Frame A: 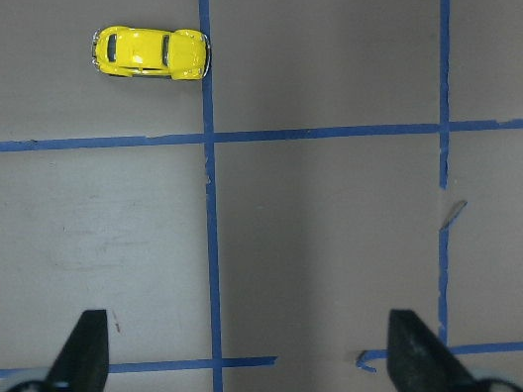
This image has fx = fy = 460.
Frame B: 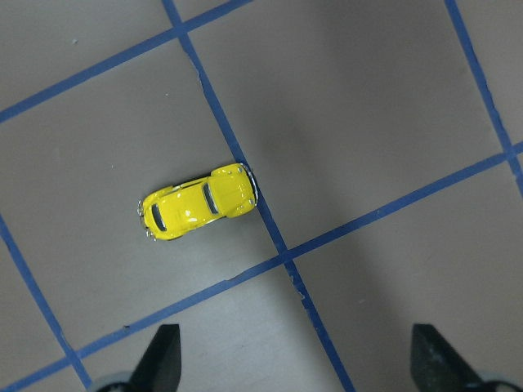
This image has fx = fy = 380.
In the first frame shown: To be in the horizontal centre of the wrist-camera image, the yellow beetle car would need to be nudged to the right.
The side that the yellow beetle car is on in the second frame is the left.
